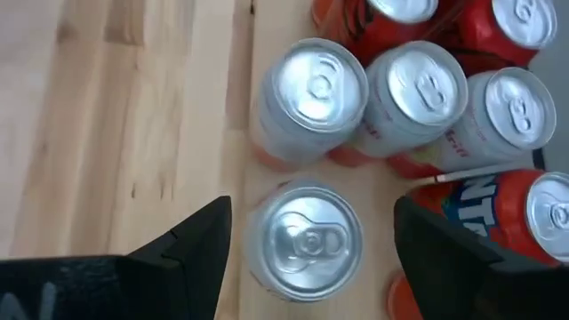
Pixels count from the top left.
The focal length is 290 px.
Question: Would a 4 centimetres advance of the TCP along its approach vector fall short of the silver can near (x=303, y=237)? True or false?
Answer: false

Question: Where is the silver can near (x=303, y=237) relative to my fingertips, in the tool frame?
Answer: left 0.2 centimetres, down 2.8 centimetres, forward 2.2 centimetres

